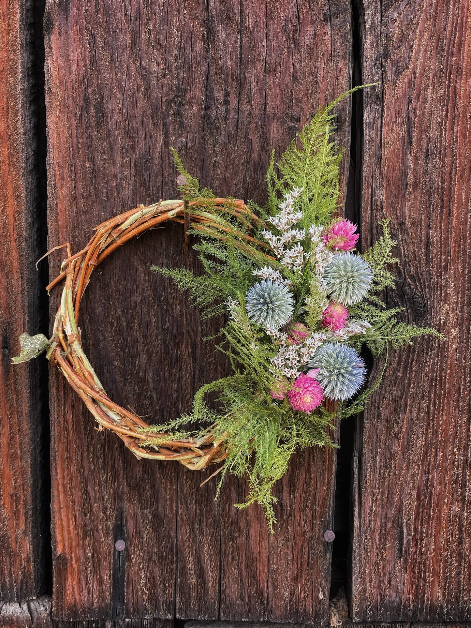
Does a 400 millimeters opening suffice to grasp the wicker ring across its width?
Answer:
Yep.
Check whether the width of the blue globe thistle flower near (338, 370) is under 90 millimeters.
Answer:
Yep.
Set the gripper width for the dried flower wreath: how wide is it?
Answer:
About 291 millimeters.
The pink strawflower near (306, 392) less wide than 10 millimeters?
Answer:
Nope.
How far away does the pink strawflower near (306, 392) sit from the point where this was shot?
Answer:
About 413 millimeters.
What depth does the camera see the white statice sprig near (287, 233) at?
Answer:
About 415 millimeters.
